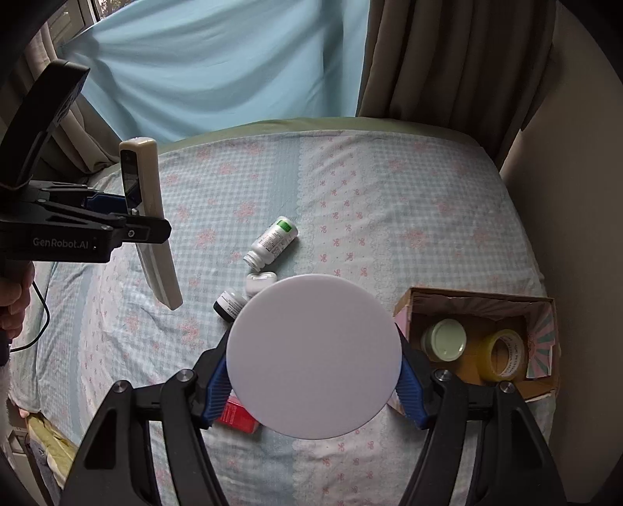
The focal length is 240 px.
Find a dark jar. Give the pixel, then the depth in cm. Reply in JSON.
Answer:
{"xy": [229, 306], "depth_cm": 37.0}

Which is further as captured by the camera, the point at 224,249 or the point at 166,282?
the point at 224,249

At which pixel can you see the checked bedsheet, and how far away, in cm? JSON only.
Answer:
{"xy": [389, 202], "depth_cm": 47.9}

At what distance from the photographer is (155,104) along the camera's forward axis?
67.1cm

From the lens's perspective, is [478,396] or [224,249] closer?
[478,396]

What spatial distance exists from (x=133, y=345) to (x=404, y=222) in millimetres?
632

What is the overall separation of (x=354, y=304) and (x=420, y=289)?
25.7cm

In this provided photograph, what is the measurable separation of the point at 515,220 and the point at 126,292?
97.3 centimetres

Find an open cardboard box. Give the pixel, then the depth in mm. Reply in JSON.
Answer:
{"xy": [479, 304], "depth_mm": 312}

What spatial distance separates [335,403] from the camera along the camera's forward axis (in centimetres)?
7.9

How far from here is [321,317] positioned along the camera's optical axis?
8.4 cm

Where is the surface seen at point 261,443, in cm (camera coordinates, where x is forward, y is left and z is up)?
(31.4, 8.5, -29.7)

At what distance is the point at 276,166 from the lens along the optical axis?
0.545 meters

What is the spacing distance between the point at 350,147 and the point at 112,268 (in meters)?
0.700

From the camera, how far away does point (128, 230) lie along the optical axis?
11.7cm

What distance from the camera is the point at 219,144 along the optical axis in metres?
0.590

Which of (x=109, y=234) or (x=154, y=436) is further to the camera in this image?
(x=154, y=436)

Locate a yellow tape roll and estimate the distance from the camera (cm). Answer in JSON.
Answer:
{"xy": [502, 354], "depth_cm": 32.7}

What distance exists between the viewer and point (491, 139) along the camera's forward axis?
1.884 ft

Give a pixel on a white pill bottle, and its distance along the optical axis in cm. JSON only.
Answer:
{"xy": [272, 243], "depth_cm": 41.5}

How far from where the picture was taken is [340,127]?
1.901 feet

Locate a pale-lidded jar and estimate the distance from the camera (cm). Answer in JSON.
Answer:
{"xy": [444, 339], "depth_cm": 32.3}

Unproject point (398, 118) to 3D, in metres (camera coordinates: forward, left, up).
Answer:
(0.640, -0.285, 0.487)
